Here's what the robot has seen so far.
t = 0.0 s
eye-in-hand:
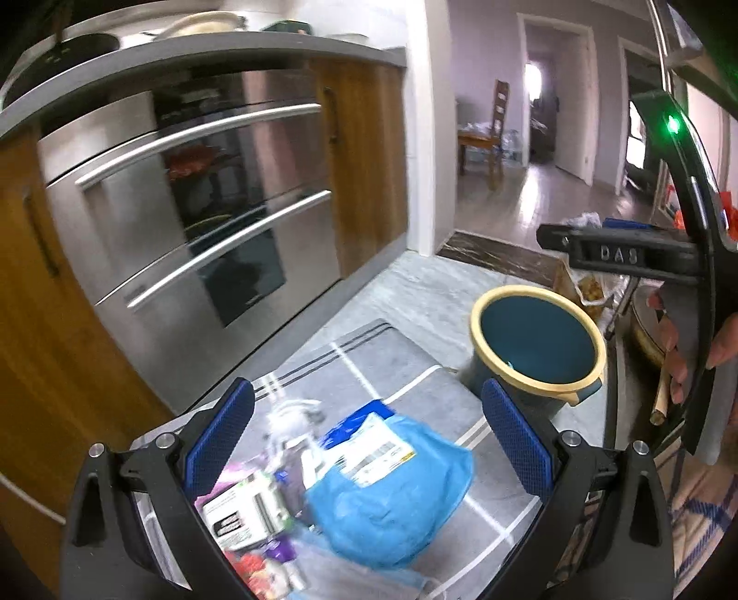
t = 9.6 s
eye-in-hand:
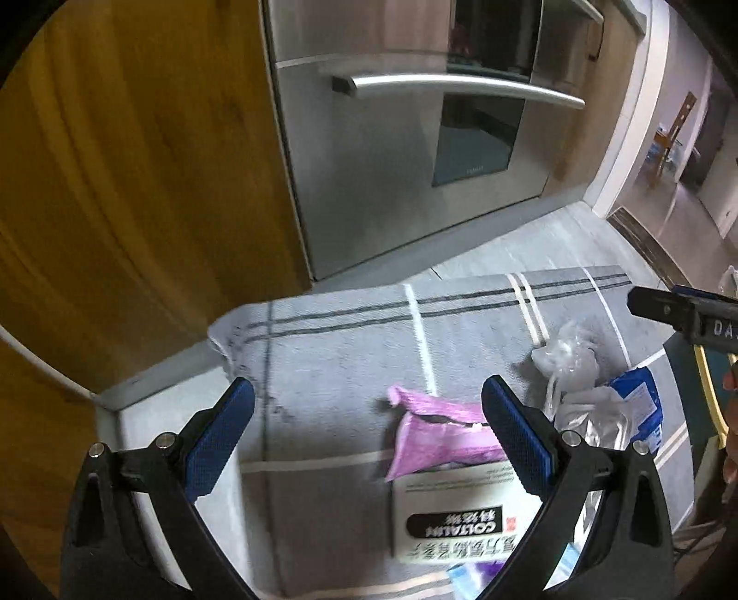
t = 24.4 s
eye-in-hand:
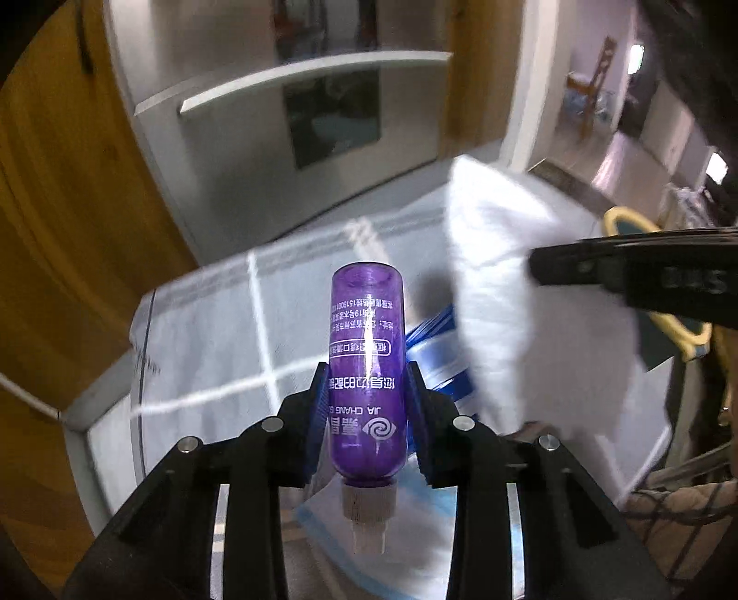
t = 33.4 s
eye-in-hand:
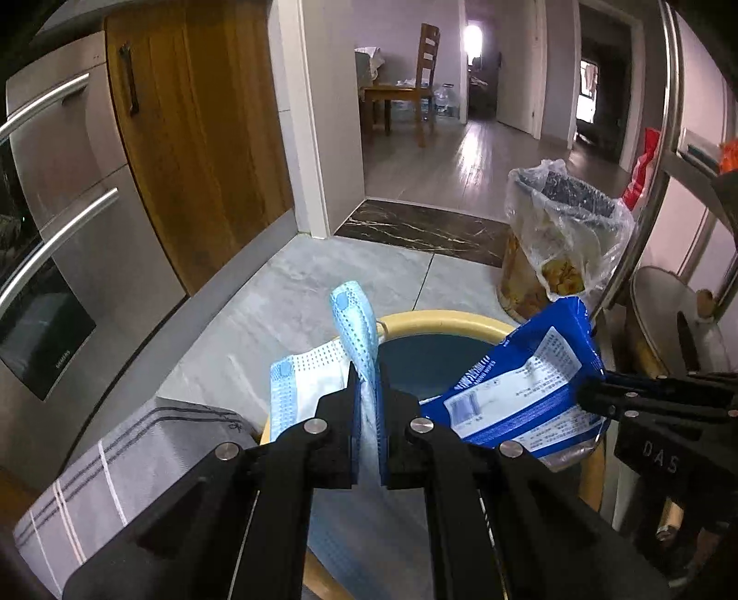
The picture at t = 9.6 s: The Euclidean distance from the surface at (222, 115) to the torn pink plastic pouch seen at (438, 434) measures 30 centimeters.
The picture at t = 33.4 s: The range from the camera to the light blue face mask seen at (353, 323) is 11 centimeters.
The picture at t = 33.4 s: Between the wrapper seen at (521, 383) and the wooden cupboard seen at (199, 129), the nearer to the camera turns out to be the wrapper.
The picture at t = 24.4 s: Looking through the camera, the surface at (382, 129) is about 48 centimeters away.
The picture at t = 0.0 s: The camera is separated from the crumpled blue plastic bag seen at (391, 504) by 22 centimeters.
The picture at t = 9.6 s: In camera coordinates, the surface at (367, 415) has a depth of 21 centimeters.
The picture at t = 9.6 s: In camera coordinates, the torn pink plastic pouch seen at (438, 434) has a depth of 15 centimeters.
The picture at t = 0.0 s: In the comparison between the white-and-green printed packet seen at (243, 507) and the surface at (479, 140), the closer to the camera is the white-and-green printed packet seen at (243, 507).
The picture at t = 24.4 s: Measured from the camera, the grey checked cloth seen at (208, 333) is 24 centimeters away.
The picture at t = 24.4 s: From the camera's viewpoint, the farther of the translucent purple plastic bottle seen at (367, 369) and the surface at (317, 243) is the surface at (317, 243).
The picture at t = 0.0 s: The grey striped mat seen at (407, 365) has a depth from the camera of 42 centimeters.
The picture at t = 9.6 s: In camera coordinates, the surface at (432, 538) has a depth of 13 centimeters.
